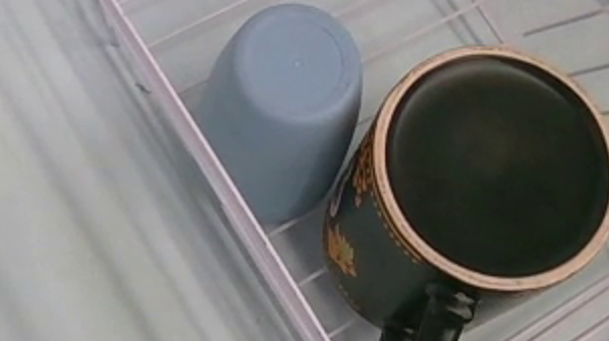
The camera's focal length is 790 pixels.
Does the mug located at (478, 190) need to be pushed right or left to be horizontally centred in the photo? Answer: left
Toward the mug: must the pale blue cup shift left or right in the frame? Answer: right
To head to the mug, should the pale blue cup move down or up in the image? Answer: down
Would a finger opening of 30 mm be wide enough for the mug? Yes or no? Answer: No.
